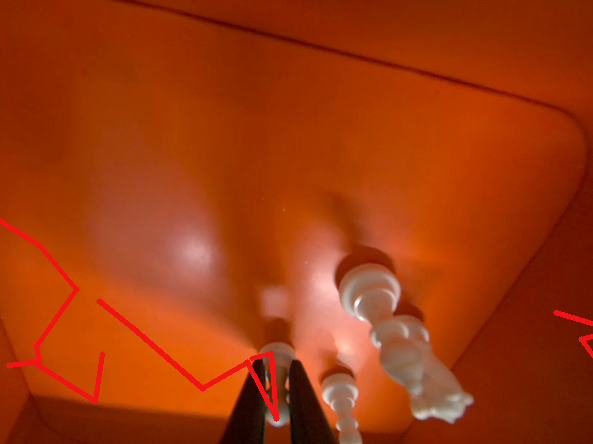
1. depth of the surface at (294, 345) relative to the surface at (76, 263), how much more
23 mm
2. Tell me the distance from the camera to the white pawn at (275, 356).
96 mm
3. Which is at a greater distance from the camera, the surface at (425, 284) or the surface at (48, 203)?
the surface at (425, 284)
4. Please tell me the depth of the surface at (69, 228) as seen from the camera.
73 mm
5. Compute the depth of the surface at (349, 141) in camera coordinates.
70 mm
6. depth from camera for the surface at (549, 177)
80 mm
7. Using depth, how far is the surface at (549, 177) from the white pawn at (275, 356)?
103 mm
